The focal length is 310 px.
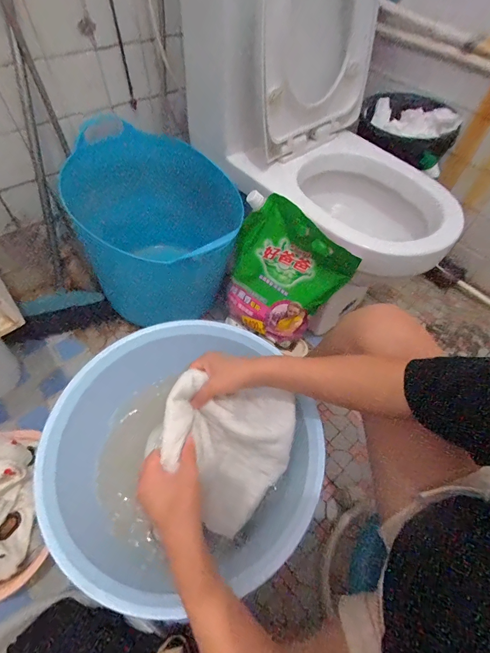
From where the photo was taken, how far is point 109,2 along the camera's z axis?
0.667 m

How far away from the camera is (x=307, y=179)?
829 millimetres

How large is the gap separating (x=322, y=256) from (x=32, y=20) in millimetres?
727

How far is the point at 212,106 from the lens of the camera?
70.0 cm

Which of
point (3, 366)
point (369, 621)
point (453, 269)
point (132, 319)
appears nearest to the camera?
point (369, 621)

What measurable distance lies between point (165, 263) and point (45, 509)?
60.7 centimetres

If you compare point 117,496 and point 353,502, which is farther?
point 353,502

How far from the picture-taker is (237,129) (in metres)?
0.692

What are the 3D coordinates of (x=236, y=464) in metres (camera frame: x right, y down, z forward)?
(-0.012, 0.209, 0.476)

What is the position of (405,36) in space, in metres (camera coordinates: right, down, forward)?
(0.441, -0.797, 0.869)

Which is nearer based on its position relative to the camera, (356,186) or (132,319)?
(356,186)

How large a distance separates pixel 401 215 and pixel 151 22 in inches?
28.92

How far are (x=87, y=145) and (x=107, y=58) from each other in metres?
0.193

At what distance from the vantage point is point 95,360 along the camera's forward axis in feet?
1.790

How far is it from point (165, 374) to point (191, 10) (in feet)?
2.443

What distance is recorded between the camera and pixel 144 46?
74.8cm

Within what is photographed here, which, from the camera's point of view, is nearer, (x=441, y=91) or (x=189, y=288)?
(x=189, y=288)

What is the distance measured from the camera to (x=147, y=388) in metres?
0.604

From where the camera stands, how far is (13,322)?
500mm

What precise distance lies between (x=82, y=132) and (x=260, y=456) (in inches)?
32.81

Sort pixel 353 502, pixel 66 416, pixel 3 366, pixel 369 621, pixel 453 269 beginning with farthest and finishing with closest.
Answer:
pixel 453 269, pixel 3 366, pixel 353 502, pixel 66 416, pixel 369 621

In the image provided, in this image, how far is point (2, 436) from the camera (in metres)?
0.615

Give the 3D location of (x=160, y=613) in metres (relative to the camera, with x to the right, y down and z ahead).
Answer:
(-0.091, 0.311, 0.341)
